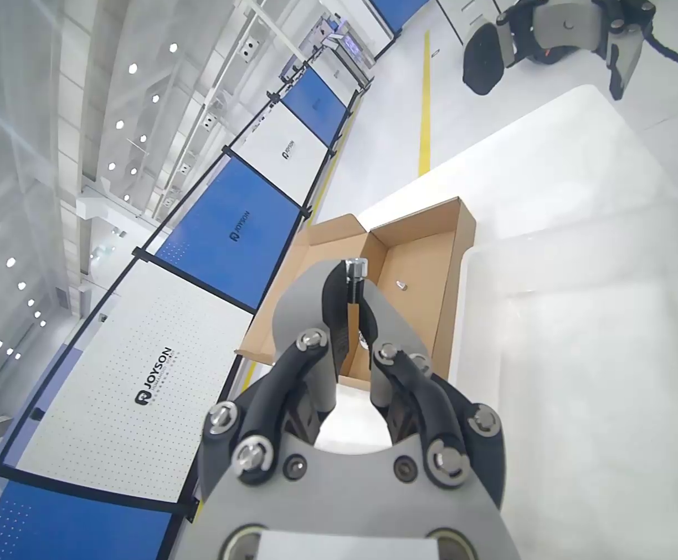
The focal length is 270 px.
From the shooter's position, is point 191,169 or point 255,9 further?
point 191,169

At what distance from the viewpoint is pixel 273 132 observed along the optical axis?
2.95 meters

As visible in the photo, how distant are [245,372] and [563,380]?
2040 mm

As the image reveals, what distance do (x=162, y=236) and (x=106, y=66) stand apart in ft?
9.84

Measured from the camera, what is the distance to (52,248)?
3.87 meters

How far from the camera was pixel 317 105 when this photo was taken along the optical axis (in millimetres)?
3627

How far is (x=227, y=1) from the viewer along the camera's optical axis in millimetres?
3626

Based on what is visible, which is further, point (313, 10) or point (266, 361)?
point (313, 10)

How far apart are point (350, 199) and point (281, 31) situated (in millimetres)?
3506

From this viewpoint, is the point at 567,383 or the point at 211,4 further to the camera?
the point at 211,4

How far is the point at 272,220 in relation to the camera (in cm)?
258.7

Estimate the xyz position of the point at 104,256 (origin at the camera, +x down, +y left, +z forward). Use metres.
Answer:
(-0.380, 3.758, 4.100)

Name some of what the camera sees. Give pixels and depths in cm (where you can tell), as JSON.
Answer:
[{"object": "small silver bolt", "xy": [355, 268], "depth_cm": 12.3}, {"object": "clear plastic tray", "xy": [569, 322]}]

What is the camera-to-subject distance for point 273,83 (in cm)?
425.1

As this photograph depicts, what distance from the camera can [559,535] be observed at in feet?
0.65

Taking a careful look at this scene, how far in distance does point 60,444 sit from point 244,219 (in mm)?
1909

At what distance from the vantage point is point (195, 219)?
212.1 cm

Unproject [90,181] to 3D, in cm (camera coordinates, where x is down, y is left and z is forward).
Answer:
(-145.2, 365.6, 369.7)
